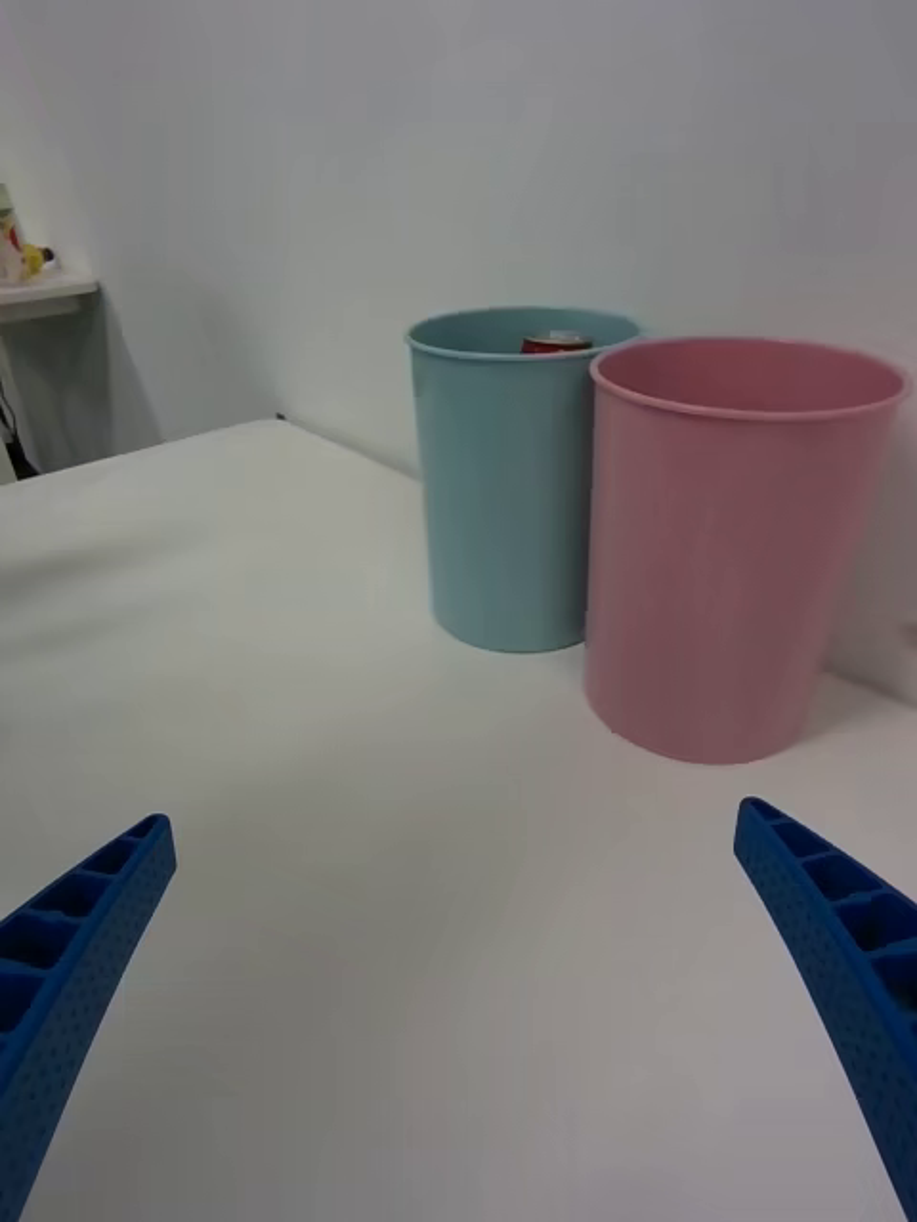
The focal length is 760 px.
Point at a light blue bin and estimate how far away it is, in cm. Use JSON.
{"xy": [507, 499], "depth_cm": 49.9}
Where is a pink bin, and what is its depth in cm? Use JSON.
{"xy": [736, 571], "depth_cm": 38.8}
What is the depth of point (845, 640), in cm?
52.8
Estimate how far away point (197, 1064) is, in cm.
31.8
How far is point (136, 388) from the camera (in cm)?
157.9
